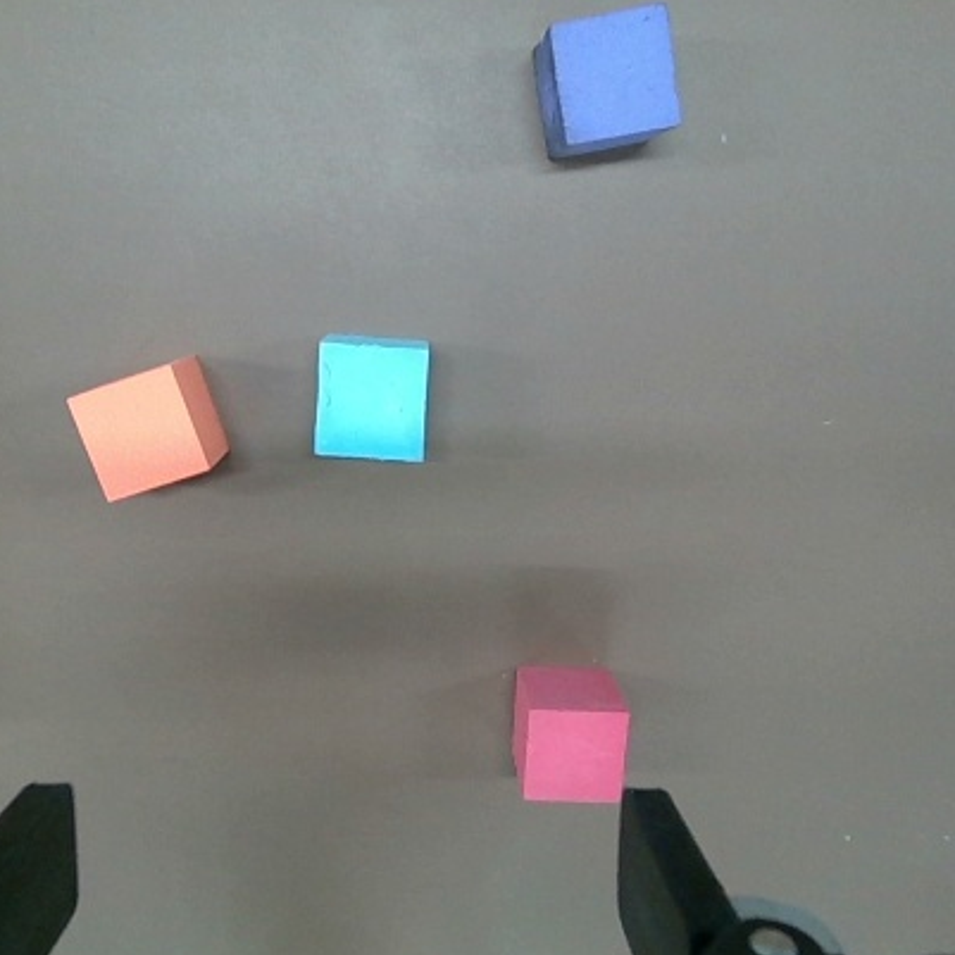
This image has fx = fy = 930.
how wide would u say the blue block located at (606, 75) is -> about 6.9cm
